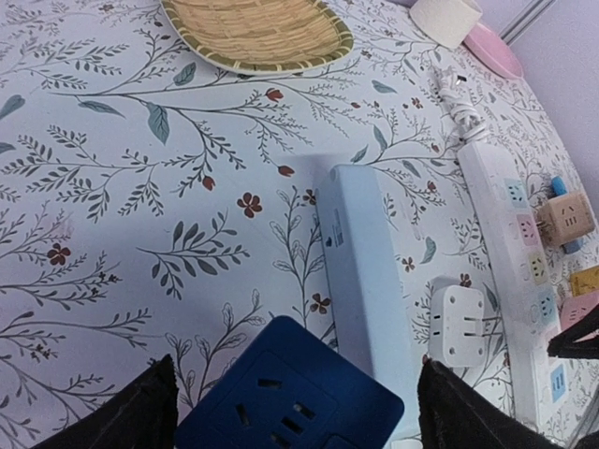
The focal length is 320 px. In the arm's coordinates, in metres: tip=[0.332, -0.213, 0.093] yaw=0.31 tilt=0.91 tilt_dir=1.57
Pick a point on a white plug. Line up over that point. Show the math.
White plug: at (456, 343)
Going straight down, the gripper lands at: (297, 381)
Error right in the image ≈ 0.156 m
Error up in the image ≈ 0.007 m
Image right, in the arm's axes = (cos(yaw), sin(yaw)) = (cos(0.31), sin(0.31)) = (0.952, 0.305)
Image up, in the arm's axes = (-sin(yaw), cos(yaw)) = (-0.305, 0.952)
Move = error right × image right + error up × image up = 0.156 × (0.952, 0.305) + 0.007 × (-0.305, 0.952) = (0.146, 0.054) m
Target = tip + move = (0.332, -0.213) + (0.146, 0.054) = (0.478, -0.159) m
Length of the move = √(0.146² + 0.054²) = 0.156 m
Lined up before moving (within 0.02 m)? 0.156 ≥ 0.02, so no
